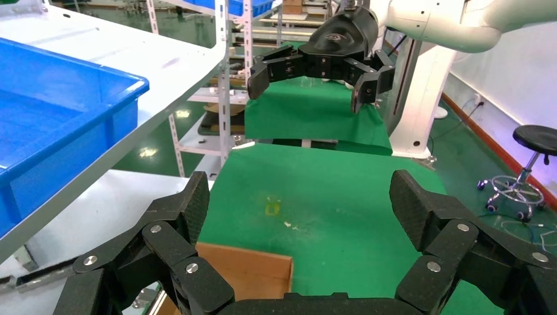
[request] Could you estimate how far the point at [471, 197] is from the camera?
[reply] Approx. 249.0 centimeters
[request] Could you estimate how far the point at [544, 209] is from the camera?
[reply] Approx. 241.7 centimeters
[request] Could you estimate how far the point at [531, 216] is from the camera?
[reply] Approx. 228.2 centimeters
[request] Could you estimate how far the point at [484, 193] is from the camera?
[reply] Approx. 255.7 centimeters
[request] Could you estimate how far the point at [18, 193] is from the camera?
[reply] Approx. 23.5 centimeters
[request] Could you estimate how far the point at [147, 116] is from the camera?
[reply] Approx. 42.2 centimeters
